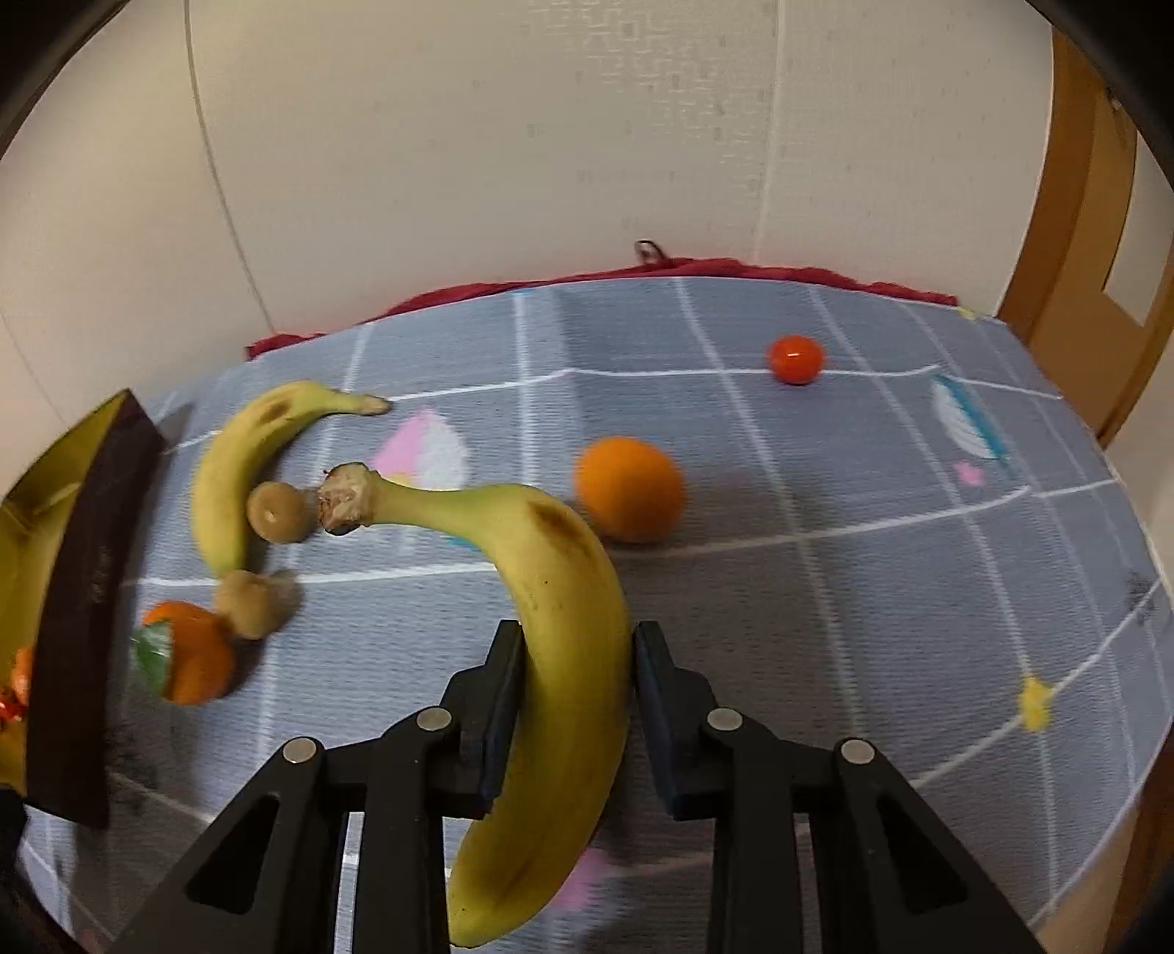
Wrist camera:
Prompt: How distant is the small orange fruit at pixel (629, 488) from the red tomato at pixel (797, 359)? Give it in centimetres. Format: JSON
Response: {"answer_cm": 13.3}

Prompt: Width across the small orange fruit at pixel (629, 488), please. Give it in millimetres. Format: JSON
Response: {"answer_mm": 39}

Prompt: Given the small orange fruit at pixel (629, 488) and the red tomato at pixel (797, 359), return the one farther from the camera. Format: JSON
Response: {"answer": "red tomato"}

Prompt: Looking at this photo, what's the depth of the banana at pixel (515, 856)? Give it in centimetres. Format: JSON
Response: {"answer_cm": 8.0}

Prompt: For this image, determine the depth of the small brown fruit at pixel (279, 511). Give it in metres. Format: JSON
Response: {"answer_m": 0.155}

